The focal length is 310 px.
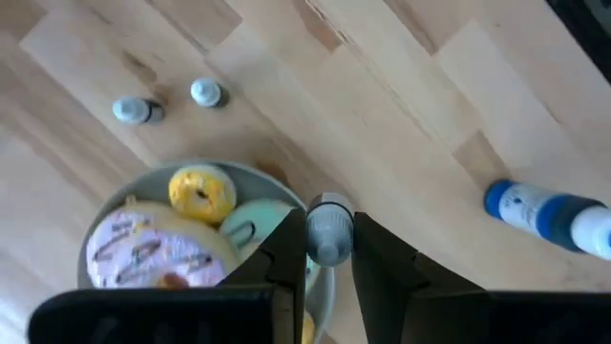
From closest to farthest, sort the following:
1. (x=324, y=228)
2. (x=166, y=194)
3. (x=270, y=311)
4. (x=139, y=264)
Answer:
(x=270, y=311) < (x=324, y=228) < (x=139, y=264) < (x=166, y=194)

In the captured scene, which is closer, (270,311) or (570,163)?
(270,311)

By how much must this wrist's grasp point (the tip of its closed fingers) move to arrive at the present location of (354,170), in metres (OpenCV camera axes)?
(0.028, -0.022, 0.141)

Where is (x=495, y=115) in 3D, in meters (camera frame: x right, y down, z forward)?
(0.151, -0.048, 0.248)

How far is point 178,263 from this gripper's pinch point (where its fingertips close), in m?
0.125

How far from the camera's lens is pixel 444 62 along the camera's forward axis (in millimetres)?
241

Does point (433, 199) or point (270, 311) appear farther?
point (433, 199)

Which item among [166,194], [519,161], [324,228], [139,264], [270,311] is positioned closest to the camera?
[270,311]

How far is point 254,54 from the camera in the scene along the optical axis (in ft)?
0.769

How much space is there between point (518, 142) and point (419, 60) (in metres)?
0.108

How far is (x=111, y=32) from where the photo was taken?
22.8cm

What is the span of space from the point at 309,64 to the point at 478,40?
134 mm

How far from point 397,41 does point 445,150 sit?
94 mm

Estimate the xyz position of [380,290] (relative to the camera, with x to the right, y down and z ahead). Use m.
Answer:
(0.017, 0.027, 0.073)

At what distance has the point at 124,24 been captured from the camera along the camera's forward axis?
0.227 meters

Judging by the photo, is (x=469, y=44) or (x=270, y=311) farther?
(x=469, y=44)

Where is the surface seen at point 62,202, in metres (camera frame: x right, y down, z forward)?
(-0.195, 0.022, 0.243)

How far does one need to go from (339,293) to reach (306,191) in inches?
3.69

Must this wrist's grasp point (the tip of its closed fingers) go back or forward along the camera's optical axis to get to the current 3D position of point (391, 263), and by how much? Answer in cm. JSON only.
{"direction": "back", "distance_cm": 4.0}

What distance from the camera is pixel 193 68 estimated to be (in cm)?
23.4

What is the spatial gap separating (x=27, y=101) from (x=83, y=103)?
0.041 meters

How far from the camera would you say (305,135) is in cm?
24.4

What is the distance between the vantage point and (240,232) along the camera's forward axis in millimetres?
219

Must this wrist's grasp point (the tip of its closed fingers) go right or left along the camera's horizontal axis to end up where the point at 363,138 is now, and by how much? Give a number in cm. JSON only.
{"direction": "right", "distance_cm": 3.4}

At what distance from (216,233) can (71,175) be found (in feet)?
0.443

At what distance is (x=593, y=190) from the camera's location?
26.1 cm

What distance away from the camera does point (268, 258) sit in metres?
0.070
